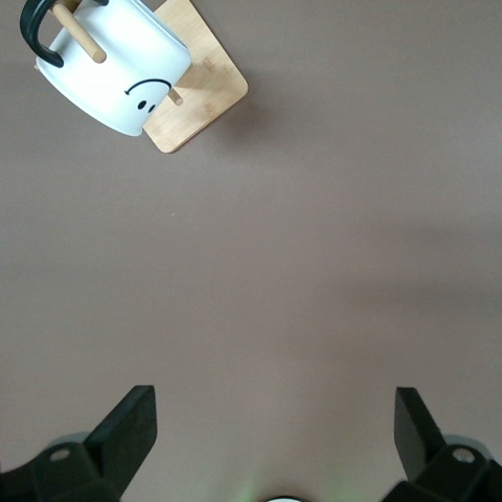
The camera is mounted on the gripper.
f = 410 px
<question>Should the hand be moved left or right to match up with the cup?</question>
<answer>Left</answer>
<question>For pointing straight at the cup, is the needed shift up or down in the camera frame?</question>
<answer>Up</answer>
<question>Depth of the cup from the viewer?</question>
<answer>12.6 inches</answer>
